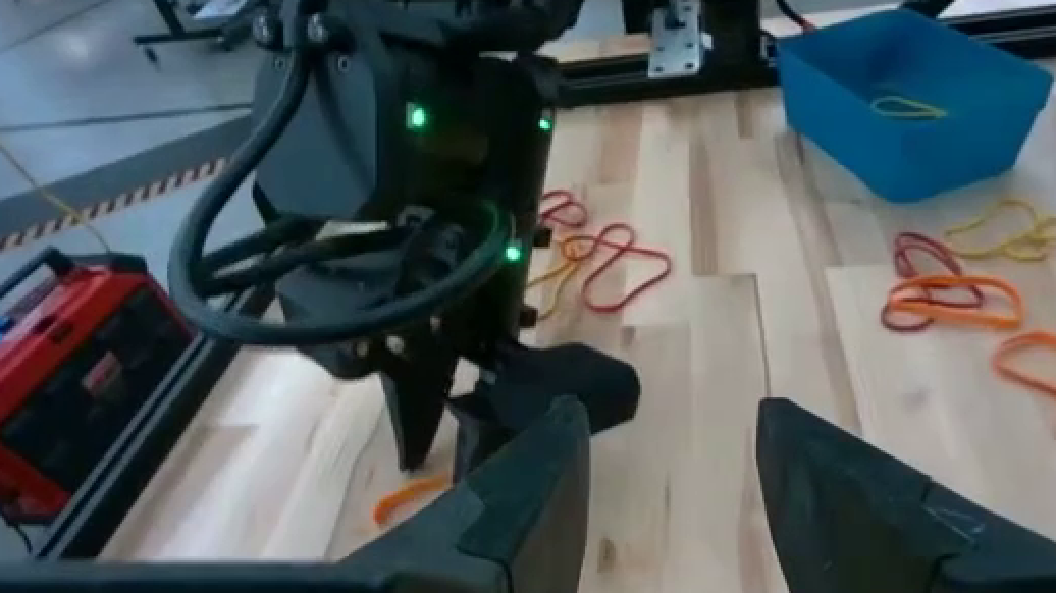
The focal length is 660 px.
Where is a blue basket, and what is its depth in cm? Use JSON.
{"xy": [887, 56], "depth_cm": 58.3}
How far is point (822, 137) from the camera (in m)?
0.53
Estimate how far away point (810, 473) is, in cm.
8.4
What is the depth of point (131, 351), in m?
1.48
